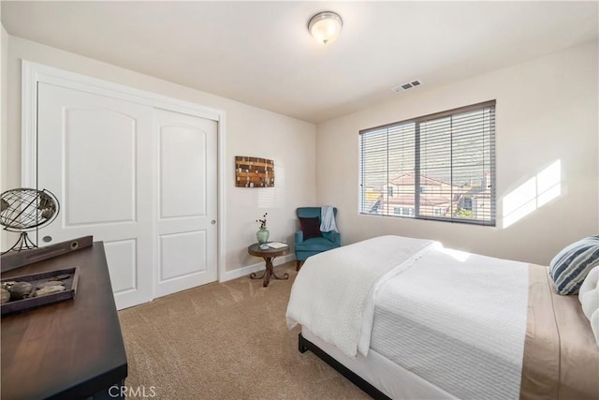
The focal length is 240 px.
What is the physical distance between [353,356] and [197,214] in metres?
2.50

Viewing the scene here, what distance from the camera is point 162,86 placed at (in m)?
2.74

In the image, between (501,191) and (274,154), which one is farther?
(274,154)

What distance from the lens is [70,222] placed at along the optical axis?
2.23 m

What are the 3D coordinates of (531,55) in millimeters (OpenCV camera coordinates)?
(2176, -1354, 2230)

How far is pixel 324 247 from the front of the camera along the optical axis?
139 inches

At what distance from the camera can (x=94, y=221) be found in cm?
235

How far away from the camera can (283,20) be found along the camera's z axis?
1767 mm

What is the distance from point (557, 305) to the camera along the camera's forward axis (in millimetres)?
1190

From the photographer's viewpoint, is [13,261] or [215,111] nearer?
[13,261]

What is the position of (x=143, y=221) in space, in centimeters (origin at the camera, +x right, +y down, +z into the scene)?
(-173, 24, 263)

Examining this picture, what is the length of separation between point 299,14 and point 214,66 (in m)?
1.12

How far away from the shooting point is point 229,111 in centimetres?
332

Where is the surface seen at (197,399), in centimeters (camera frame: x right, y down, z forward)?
(-62, 122, 145)

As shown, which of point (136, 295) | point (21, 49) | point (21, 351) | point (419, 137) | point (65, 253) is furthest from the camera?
point (419, 137)

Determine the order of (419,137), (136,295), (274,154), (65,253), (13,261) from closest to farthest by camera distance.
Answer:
(13,261), (65,253), (136,295), (419,137), (274,154)

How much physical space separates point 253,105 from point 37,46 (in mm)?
2157

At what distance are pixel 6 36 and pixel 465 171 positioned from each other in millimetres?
4506

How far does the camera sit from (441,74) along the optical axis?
102 inches

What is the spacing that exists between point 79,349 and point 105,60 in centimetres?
284

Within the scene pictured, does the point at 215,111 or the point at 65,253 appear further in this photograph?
the point at 215,111

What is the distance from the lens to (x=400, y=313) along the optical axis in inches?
48.7

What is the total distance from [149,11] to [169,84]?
1179 mm
